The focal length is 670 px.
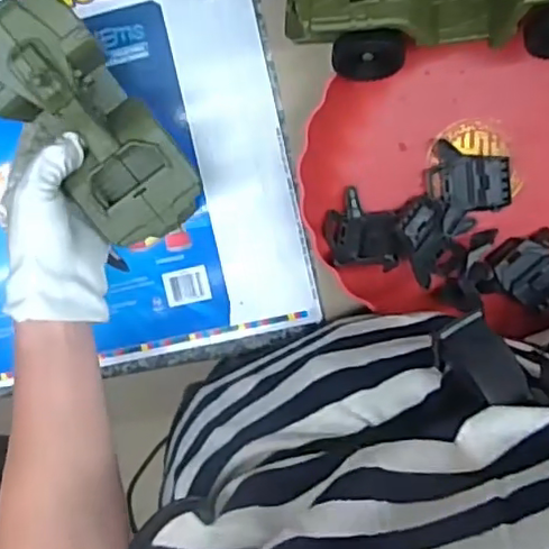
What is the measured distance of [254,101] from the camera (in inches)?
19.99

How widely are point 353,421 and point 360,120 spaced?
0.752 ft

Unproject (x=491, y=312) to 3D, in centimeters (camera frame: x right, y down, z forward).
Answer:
(15.1, 2.5, 50.3)

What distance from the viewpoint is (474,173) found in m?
0.498

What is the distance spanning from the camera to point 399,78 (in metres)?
0.494

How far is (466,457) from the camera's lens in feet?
1.069

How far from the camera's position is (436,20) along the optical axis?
1.362ft

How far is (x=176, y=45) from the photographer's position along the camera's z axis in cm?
49.7

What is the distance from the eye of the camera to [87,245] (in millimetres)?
442

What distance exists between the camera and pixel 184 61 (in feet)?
1.642

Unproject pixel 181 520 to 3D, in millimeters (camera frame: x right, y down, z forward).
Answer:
(-46, 114, 322)

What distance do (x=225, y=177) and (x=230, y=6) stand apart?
13.0 cm

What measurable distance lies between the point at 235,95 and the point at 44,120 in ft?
0.476

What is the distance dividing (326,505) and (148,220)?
8.94 inches

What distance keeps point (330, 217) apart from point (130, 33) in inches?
8.16

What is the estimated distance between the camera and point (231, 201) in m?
0.522

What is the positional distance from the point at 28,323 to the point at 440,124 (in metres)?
0.325

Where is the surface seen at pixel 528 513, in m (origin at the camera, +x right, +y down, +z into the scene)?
(0.092, 0.087, 0.268)
